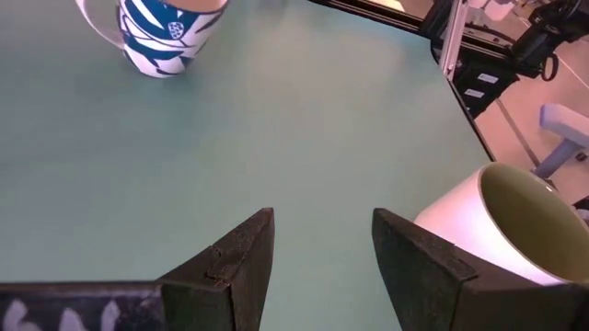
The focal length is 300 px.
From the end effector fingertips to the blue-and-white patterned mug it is 0.228 metres.
